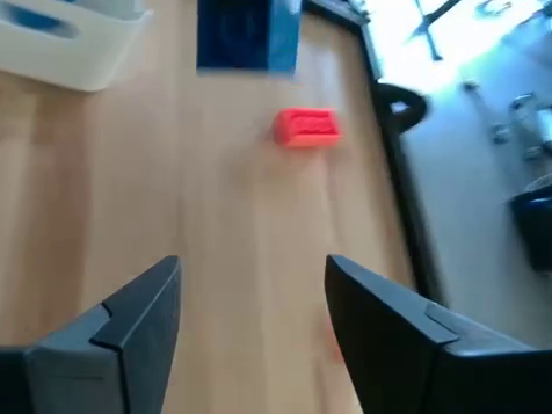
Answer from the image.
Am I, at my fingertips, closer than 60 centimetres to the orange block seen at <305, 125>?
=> Yes
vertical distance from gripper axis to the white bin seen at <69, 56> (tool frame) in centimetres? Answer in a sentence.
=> Shift 6.2 centimetres up to line up.
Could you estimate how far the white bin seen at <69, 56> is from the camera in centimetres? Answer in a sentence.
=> It's 25.1 centimetres away.
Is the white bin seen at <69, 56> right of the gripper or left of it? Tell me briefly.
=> My answer: left.
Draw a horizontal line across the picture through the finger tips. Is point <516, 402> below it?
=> Yes.
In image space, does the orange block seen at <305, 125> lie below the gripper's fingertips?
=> No.
